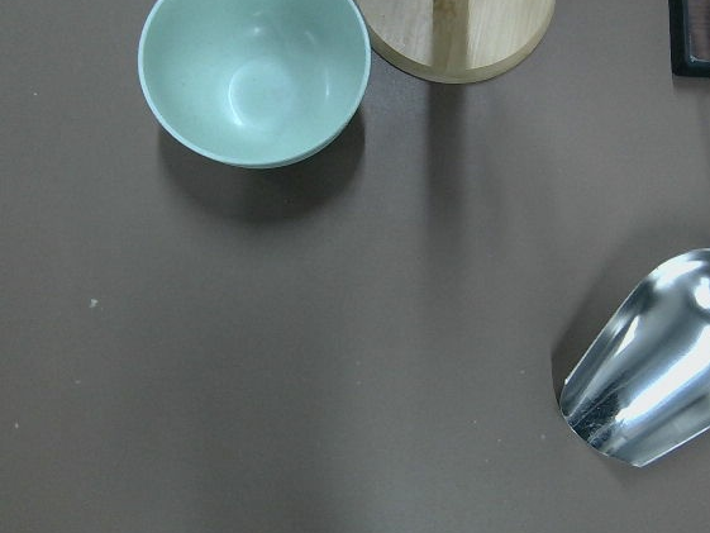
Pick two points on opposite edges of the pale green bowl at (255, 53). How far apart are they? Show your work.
Actual size ≈ 13.3 cm
Edge pixels: (138, 60), (370, 60)
Apparent size = 370 - 138 = 232 px
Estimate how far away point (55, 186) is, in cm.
37.8
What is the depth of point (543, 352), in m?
0.380
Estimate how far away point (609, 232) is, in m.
0.397
